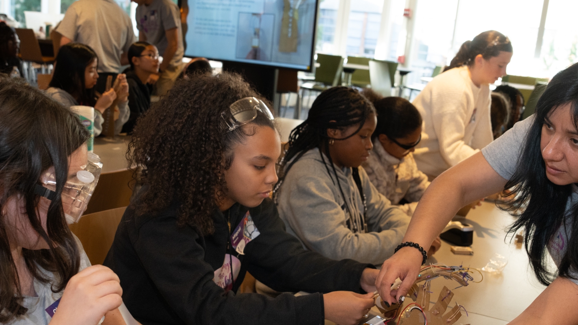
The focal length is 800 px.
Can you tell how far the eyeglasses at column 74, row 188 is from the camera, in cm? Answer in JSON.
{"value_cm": 123.5}

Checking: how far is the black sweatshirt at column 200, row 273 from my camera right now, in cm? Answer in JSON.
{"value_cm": 163.6}

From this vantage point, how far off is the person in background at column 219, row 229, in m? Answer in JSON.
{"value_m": 1.765}

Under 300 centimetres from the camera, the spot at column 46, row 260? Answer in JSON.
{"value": true}

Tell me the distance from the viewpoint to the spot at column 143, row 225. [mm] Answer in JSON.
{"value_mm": 1669}

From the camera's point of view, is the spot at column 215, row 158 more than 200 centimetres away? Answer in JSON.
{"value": false}

